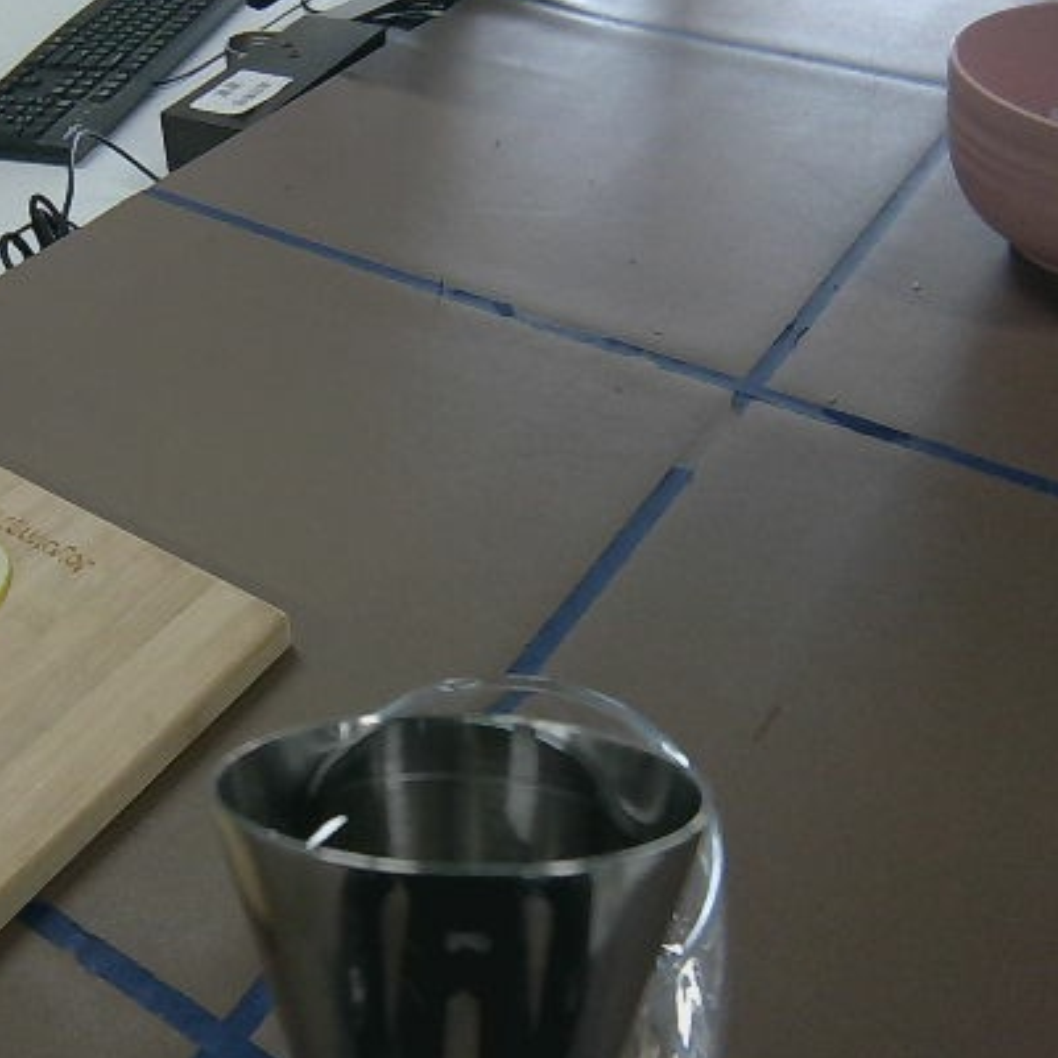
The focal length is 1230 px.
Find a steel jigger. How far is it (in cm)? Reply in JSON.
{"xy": [452, 953], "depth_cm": 18.8}
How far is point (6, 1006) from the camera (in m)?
0.376
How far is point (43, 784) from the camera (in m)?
0.420
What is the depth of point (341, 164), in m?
0.788
